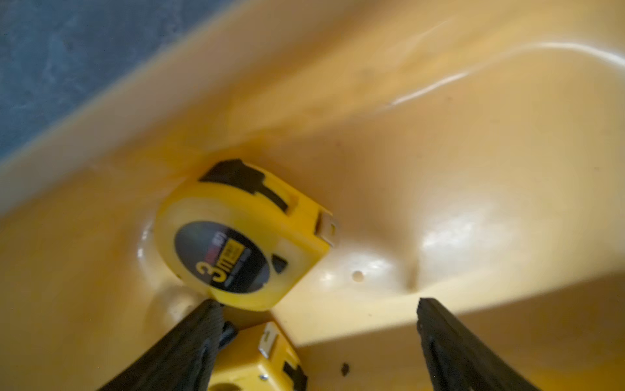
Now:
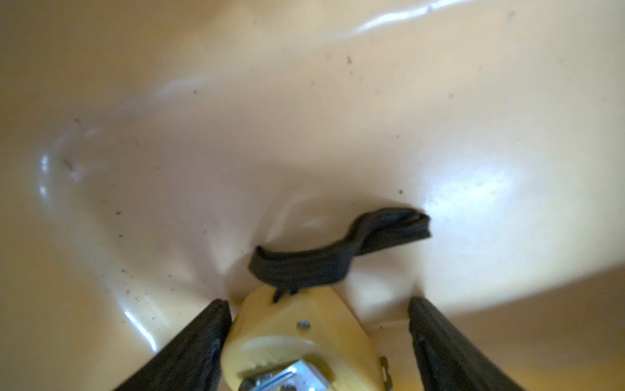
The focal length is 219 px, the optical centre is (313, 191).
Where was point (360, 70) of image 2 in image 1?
[420, 182]
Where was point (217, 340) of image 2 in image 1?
on the gripper
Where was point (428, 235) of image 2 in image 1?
moved
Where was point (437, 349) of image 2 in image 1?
on the gripper
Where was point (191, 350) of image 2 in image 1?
on the gripper
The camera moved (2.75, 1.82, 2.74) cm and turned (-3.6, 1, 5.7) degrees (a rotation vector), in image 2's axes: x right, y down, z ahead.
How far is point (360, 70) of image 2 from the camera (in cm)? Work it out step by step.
Match in image 1: (420, 182)
Lens distortion: small, but non-square pixels can throw off triangulation
Estimated depth ≈ 6.0 cm
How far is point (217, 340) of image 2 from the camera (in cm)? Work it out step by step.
Match in image 1: it moves with the camera, so can't triangulate
Estimated depth ≈ 8.7 cm
